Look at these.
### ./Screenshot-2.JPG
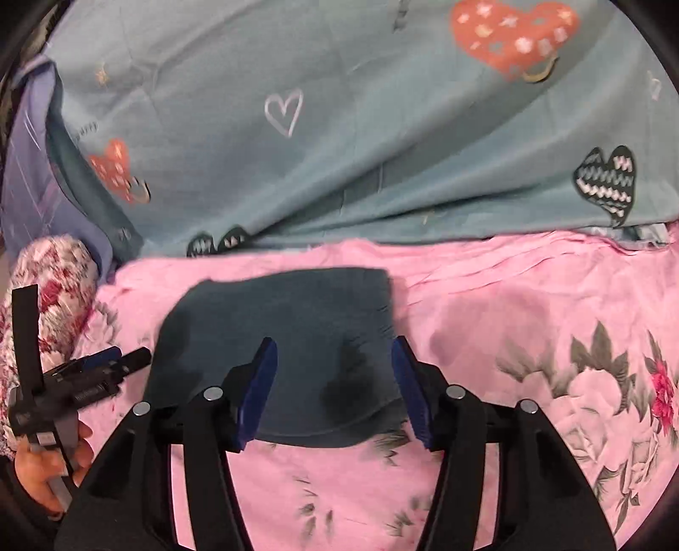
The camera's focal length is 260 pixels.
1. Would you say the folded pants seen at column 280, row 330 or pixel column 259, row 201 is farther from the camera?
pixel column 259, row 201
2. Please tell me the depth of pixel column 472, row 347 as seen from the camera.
approximately 7.2 inches
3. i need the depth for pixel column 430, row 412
approximately 2.7 inches
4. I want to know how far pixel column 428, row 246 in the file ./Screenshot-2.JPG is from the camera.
approximately 9.9 inches
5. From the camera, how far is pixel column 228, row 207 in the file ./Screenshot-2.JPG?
approximately 13.0 inches
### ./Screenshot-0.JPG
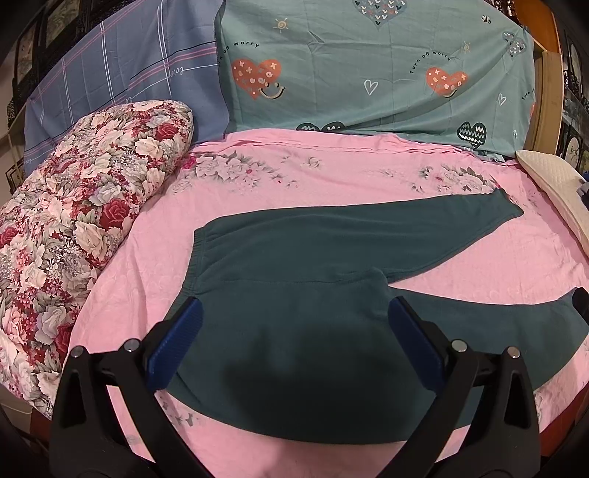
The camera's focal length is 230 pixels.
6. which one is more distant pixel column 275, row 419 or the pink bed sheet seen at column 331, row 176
the pink bed sheet seen at column 331, row 176
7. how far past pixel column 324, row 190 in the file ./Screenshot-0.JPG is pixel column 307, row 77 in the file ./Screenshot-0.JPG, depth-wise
approximately 4.5 inches
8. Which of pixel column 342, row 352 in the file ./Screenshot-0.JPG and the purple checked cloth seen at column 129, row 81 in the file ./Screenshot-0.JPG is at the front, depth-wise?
pixel column 342, row 352 in the file ./Screenshot-0.JPG
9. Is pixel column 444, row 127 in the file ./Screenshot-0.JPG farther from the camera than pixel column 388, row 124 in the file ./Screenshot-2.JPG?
yes
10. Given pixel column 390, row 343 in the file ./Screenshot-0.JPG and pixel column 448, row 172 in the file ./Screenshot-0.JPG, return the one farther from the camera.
pixel column 448, row 172 in the file ./Screenshot-0.JPG
